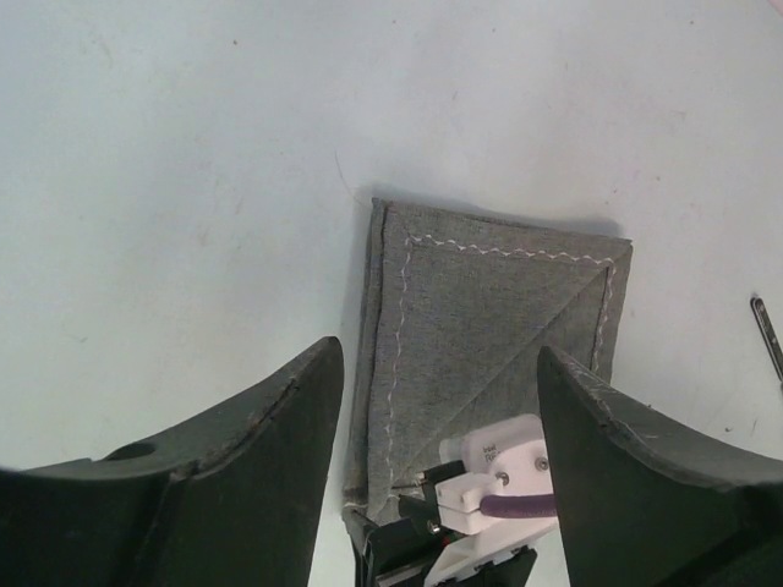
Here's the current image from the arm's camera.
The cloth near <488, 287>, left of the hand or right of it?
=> With respect to the fingers, the cloth near <488, 287> is located on the right.
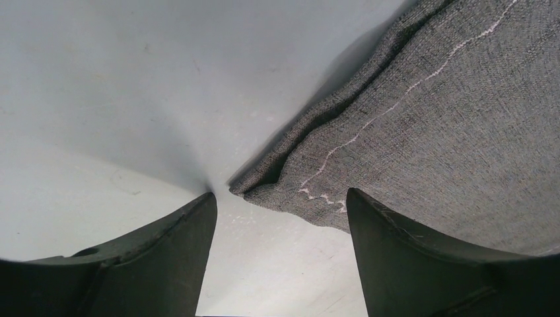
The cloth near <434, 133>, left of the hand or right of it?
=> With respect to the fingers, the cloth near <434, 133> is located on the right.
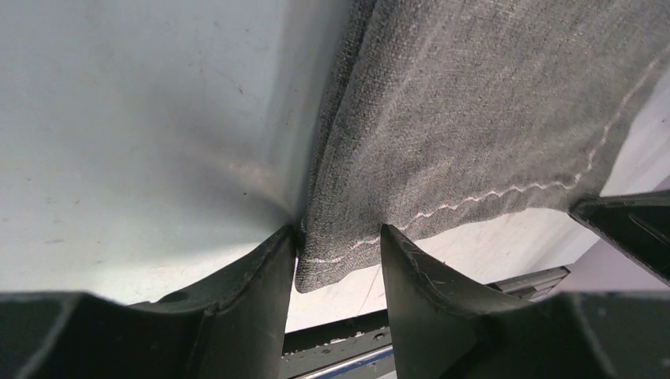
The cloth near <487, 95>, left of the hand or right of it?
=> With respect to the fingers, the cloth near <487, 95> is located on the right.
